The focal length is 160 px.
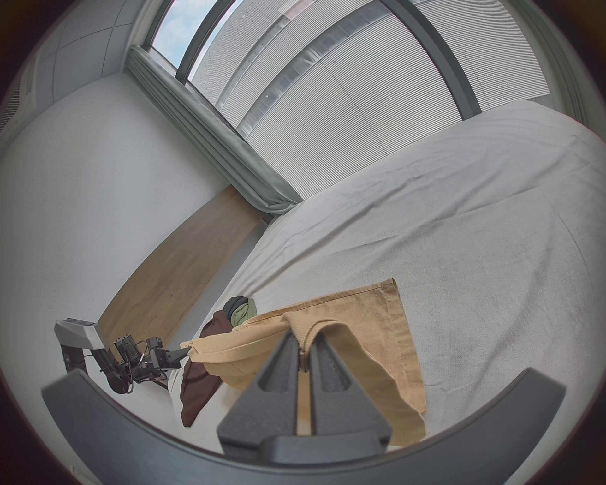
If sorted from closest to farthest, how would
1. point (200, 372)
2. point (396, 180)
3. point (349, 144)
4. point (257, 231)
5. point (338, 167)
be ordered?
point (200, 372), point (396, 180), point (349, 144), point (338, 167), point (257, 231)

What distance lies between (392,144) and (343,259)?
859 millimetres

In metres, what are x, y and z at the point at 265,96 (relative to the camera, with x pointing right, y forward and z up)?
(-0.246, 0.836, 0.969)

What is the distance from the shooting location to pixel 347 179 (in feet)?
3.049

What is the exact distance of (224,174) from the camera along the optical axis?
1172 millimetres

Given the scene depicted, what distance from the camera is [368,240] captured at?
0.416 m

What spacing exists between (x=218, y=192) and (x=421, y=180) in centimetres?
131.9

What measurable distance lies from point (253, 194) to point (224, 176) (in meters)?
0.297

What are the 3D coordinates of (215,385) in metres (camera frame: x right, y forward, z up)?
(-0.258, 0.354, -0.419)

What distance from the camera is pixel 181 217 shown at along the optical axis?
0.954 metres

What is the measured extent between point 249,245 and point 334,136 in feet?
3.168

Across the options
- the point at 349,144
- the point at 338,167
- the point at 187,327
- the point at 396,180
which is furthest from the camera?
the point at 338,167

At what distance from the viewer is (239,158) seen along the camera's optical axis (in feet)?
3.558

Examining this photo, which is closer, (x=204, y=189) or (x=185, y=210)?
(x=185, y=210)

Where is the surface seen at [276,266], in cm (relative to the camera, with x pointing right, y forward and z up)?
(-11.1, 68.2, -9.8)

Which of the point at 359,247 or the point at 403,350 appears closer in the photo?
the point at 403,350

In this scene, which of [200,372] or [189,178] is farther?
[189,178]

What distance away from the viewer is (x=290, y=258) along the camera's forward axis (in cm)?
65.1

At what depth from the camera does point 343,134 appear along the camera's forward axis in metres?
0.879

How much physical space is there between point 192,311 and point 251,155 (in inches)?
44.19

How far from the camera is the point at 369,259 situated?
0.365 meters

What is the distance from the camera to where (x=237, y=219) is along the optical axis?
3.953 feet

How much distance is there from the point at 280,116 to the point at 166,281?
124.2 centimetres
